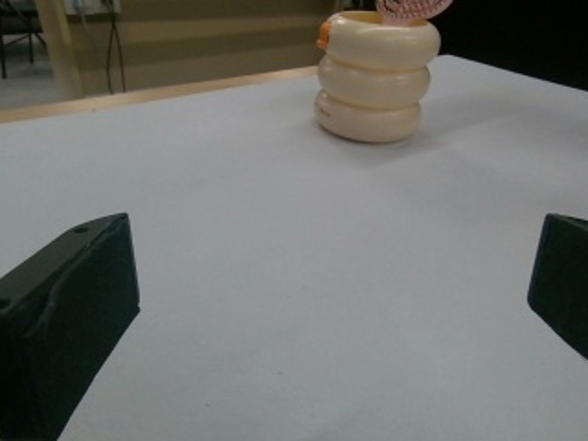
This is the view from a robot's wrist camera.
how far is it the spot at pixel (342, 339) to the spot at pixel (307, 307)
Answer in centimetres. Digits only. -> 2.5
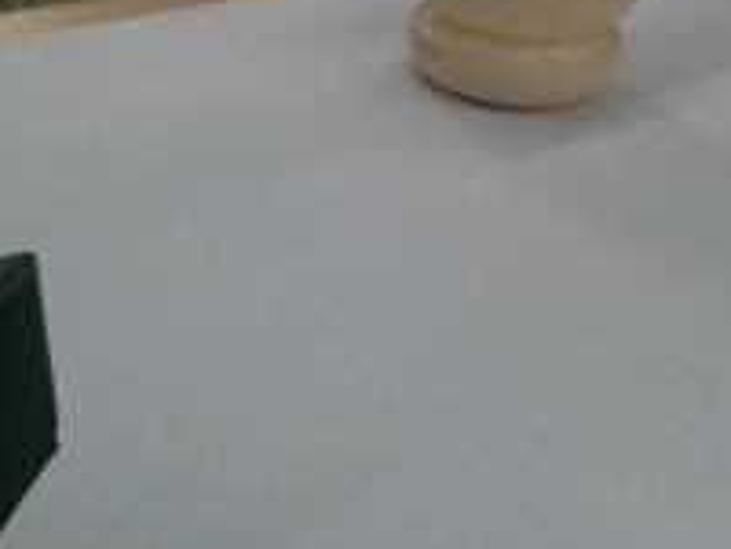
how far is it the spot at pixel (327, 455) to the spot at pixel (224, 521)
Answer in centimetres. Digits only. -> 3.0
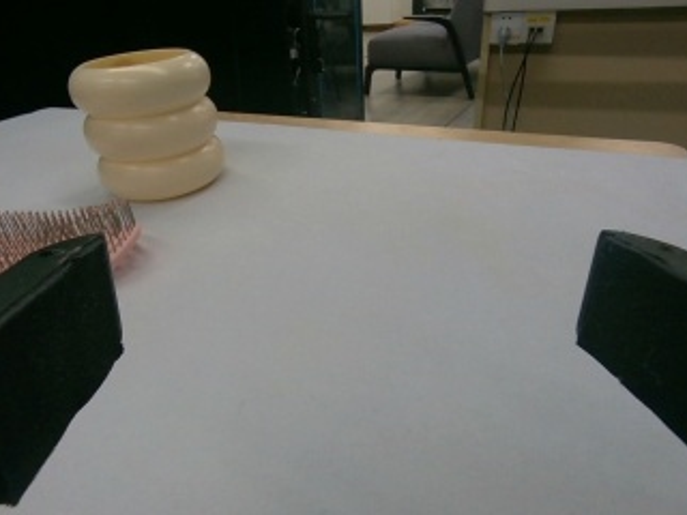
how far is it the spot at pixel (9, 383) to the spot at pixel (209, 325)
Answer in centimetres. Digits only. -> 16.8
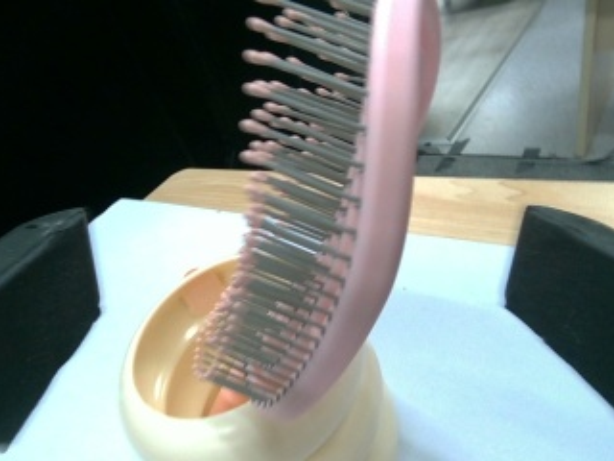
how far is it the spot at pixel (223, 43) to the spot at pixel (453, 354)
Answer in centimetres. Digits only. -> 120.8
